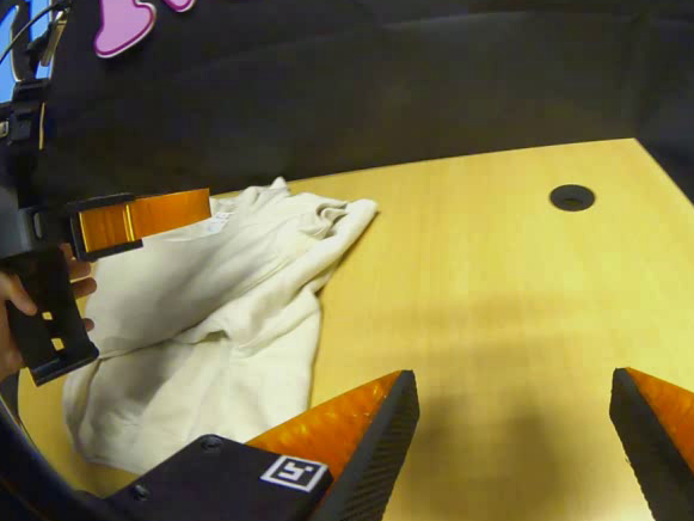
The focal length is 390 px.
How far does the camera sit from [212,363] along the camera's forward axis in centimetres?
37.3

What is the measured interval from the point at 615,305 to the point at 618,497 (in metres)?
0.188

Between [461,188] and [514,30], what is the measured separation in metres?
0.234

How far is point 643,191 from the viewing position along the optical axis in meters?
0.346

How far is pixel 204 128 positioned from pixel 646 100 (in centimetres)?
64.9

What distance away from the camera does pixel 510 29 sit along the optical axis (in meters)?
0.330

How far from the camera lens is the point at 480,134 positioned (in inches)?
18.76

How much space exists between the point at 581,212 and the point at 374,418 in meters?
0.367

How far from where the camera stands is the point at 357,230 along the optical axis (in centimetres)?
44.8

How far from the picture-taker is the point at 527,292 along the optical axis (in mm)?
314

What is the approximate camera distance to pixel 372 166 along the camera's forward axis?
1.842 ft

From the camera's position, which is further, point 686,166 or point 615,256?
point 686,166

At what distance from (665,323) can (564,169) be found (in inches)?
11.28

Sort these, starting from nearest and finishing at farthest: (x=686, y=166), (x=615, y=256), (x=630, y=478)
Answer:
(x=630, y=478), (x=615, y=256), (x=686, y=166)

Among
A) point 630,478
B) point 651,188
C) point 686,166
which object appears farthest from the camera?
point 686,166

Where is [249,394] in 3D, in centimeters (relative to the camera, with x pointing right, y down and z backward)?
(-9.7, 13.1, -31.7)

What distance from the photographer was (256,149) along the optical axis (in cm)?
55.8

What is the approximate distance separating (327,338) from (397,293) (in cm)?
8.4

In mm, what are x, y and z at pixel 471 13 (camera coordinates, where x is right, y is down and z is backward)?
(108, -304, -324)

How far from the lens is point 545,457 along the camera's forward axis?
20.5 cm

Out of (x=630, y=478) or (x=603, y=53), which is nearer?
(x=630, y=478)

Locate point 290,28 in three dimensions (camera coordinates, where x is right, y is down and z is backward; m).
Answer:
(-0.094, -0.287, -0.370)

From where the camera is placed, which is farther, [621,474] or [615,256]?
[615,256]
